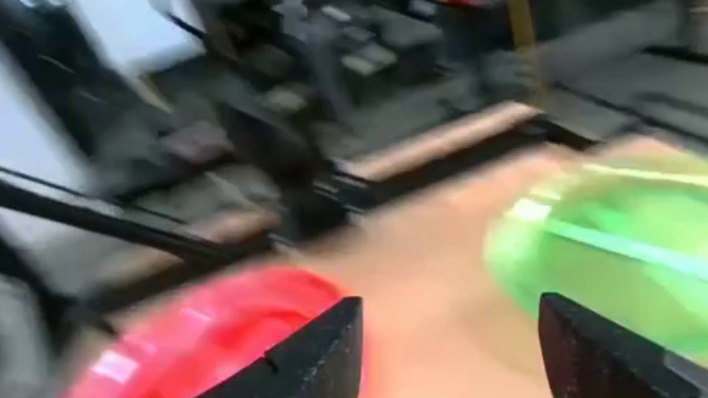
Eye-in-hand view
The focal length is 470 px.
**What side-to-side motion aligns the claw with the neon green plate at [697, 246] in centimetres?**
right 13.3 cm

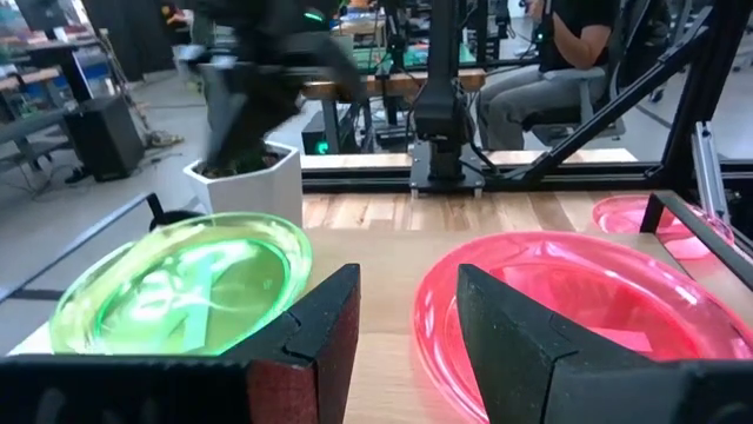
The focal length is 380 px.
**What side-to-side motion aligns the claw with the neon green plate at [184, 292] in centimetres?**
left 14.8 cm

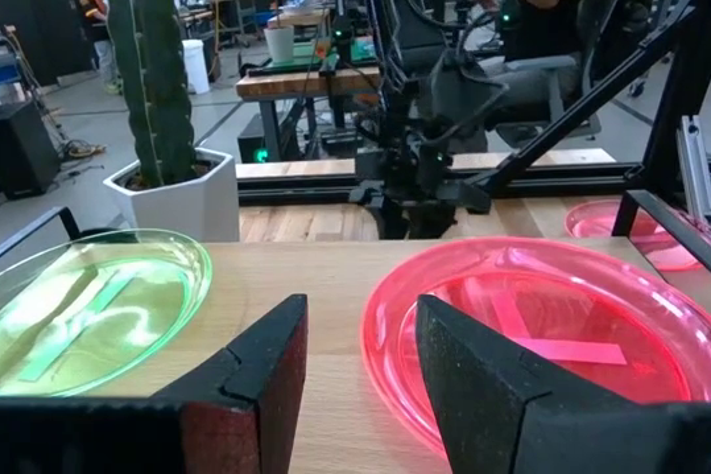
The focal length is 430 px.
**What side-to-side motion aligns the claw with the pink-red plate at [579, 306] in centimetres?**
right 12.4 cm

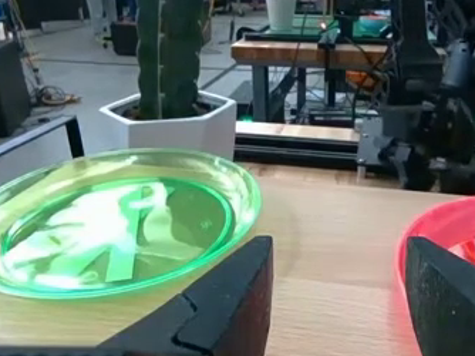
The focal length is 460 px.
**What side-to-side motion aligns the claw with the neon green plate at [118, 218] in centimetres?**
left 12.4 cm

